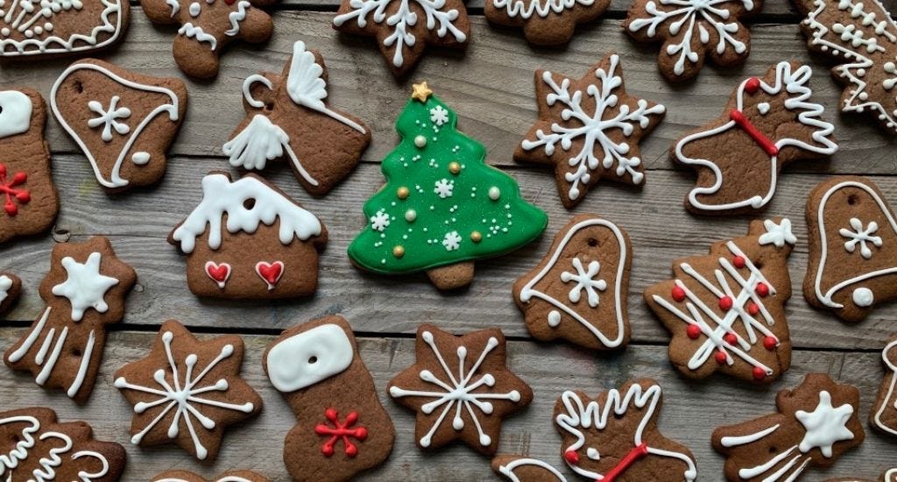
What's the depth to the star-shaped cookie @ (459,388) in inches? 18.5
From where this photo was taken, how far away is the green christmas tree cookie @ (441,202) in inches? 18.9
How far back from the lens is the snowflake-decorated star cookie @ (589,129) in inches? 19.0
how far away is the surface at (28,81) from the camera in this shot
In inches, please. 19.4
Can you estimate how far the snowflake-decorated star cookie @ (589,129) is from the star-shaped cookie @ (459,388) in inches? 5.7
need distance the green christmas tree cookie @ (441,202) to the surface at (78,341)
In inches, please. 7.5
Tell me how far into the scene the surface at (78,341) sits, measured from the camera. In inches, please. 18.6
